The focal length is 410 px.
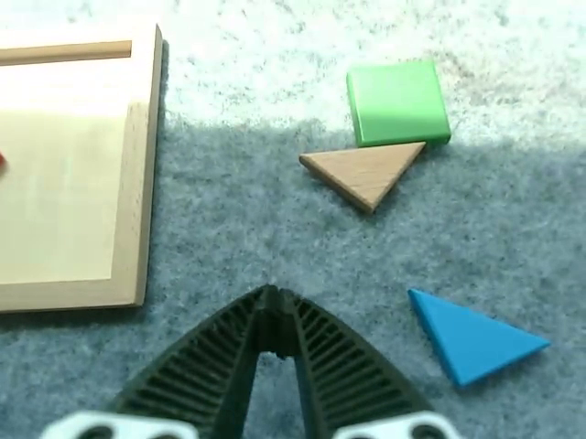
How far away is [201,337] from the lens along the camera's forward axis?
10.0 cm

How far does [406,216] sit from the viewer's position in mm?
158

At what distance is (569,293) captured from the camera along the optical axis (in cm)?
14.8

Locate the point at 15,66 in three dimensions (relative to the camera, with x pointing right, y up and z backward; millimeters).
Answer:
(-127, 68, -181)

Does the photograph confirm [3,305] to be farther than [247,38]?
No

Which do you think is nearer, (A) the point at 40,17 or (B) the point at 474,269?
(B) the point at 474,269

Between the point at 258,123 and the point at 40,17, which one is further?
the point at 40,17

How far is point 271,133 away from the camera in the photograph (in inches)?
6.69

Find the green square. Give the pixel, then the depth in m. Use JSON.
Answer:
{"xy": [396, 101], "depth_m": 0.162}

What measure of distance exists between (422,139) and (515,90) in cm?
5.1

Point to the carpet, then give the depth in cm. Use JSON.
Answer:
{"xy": [230, 210], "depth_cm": 16.1}

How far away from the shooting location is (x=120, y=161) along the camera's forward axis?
0.547ft

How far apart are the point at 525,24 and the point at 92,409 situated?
0.756ft

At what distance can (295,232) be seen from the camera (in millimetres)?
158

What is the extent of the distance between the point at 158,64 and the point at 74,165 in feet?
0.180

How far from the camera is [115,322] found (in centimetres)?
15.0

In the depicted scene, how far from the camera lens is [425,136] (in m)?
0.157

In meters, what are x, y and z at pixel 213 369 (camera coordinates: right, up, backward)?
(-0.020, -0.033, -0.092)

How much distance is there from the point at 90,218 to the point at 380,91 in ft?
0.404
